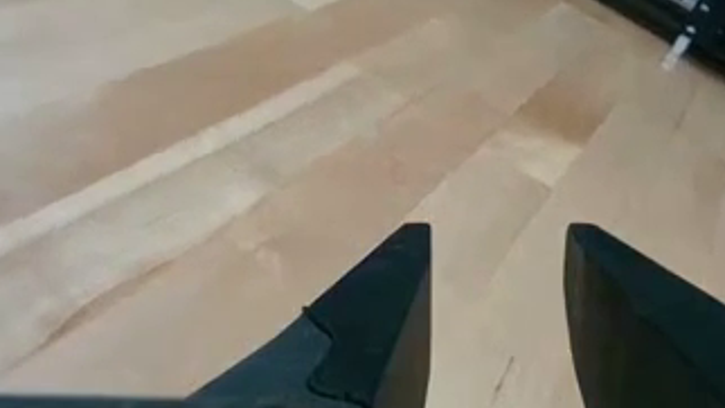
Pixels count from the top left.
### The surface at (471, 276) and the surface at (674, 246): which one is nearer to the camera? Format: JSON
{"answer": "surface at (471, 276)"}

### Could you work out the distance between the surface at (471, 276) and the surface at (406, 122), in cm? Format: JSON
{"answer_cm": 11.1}

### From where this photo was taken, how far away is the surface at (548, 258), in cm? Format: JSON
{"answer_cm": 35.1}

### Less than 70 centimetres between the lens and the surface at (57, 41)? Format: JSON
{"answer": true}

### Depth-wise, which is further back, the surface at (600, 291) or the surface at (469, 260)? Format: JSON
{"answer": "surface at (469, 260)"}

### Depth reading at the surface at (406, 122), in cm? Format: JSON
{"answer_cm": 39.9}

